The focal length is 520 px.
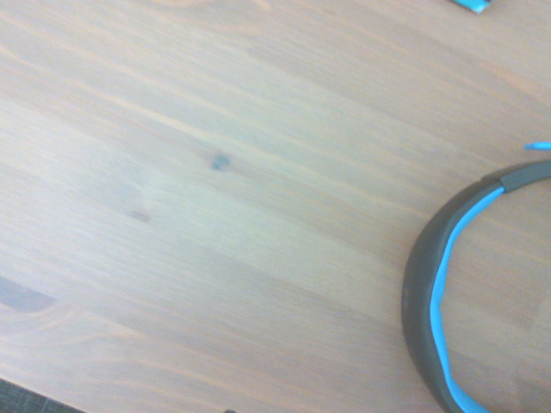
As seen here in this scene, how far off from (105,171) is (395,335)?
0.153 meters

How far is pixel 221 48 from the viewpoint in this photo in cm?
24.4

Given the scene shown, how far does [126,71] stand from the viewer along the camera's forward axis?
0.240m

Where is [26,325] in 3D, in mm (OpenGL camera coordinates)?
(-109, -52, -230)

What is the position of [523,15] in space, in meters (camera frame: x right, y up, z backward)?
(0.120, 0.093, -0.254)

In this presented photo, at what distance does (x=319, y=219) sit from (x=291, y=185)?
21 mm

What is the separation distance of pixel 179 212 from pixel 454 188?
0.424 ft

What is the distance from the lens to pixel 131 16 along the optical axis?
9.54 inches

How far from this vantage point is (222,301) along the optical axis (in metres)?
0.236

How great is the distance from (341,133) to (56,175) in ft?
0.429

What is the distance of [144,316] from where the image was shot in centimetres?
23.4

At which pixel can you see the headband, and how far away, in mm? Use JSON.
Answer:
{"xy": [430, 319], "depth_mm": 230}

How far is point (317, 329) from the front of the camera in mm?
240

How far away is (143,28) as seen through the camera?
0.795ft

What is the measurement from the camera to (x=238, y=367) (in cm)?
23.6
